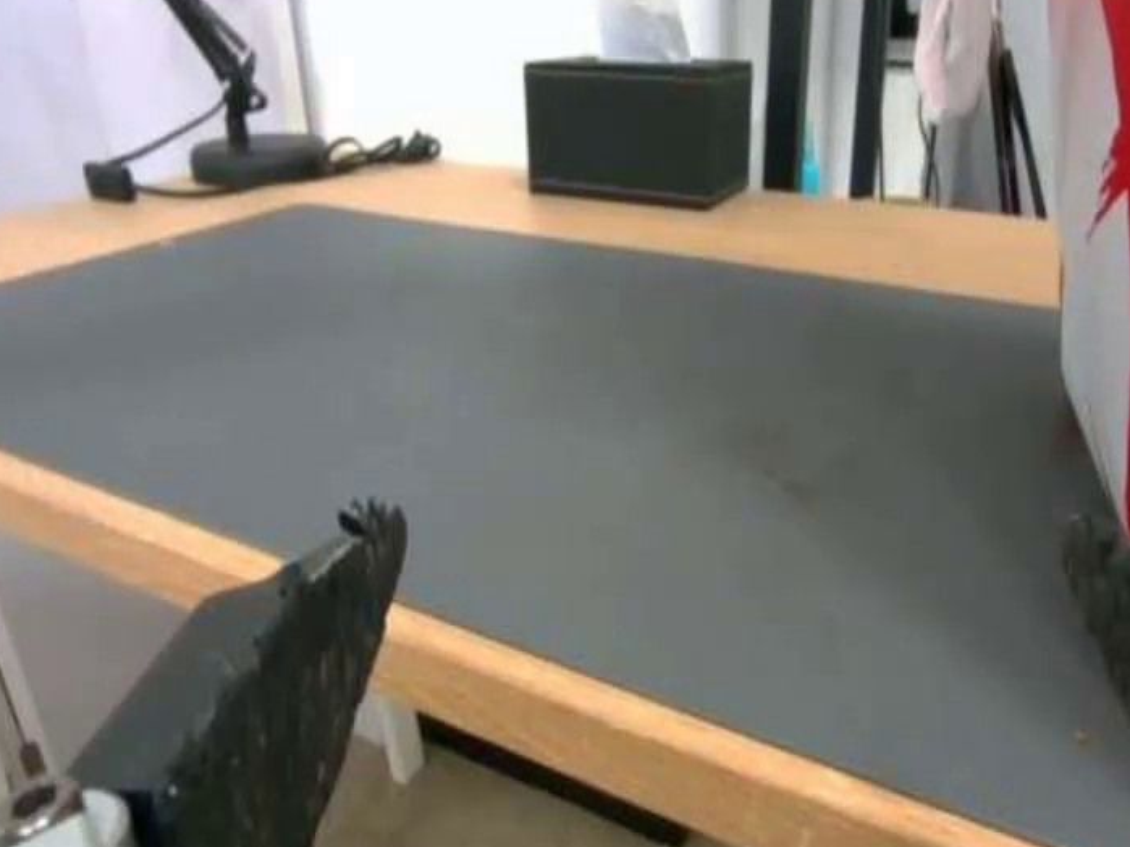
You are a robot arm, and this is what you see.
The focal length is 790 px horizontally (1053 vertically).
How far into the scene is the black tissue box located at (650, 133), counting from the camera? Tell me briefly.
754 mm or so.
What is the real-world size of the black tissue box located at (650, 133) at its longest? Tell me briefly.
It comes to about 225 mm.
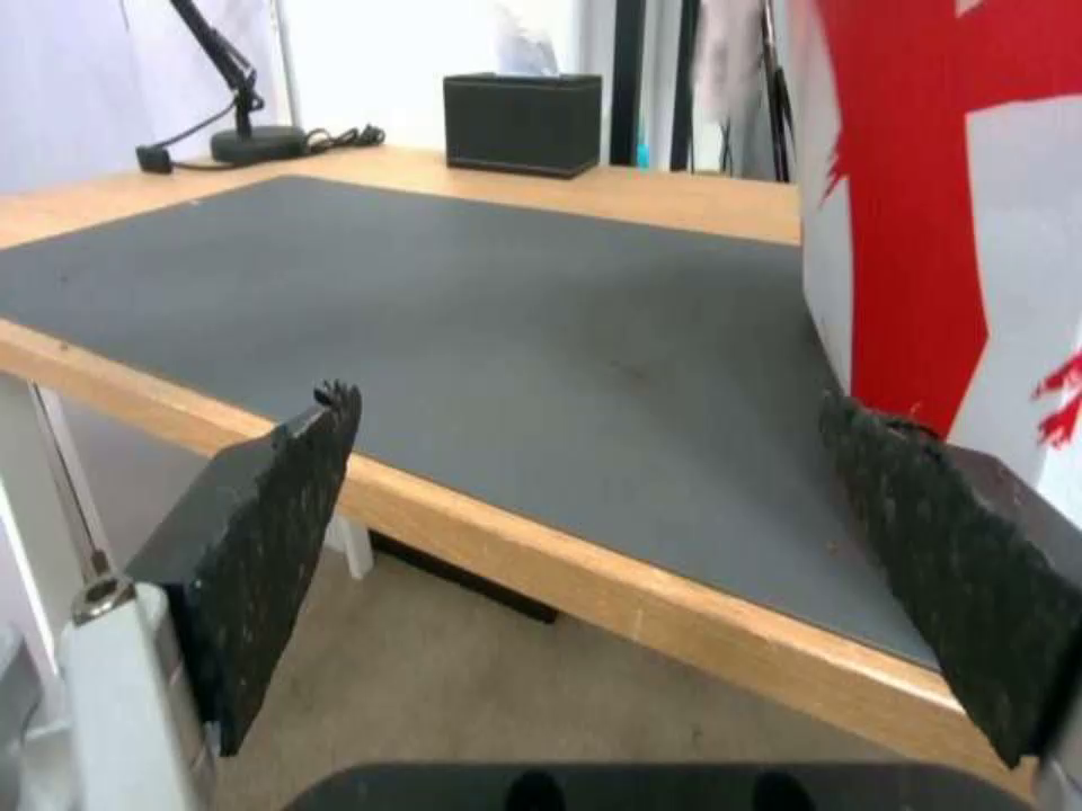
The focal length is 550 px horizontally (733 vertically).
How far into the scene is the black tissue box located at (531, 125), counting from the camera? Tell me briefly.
754 mm or so.
